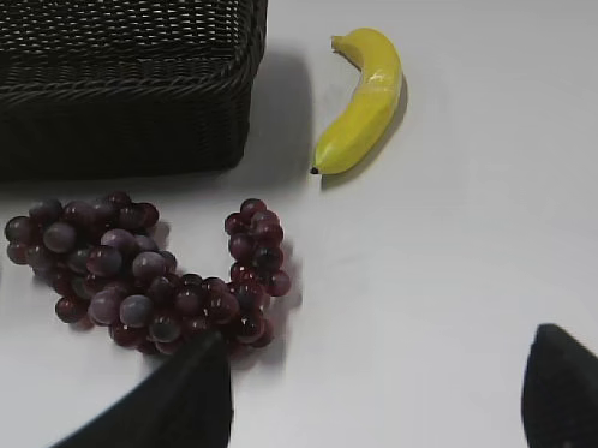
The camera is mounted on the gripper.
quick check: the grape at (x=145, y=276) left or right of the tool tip left
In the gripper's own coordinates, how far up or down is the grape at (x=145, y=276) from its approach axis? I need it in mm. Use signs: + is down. 81
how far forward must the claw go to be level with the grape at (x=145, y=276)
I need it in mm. 212
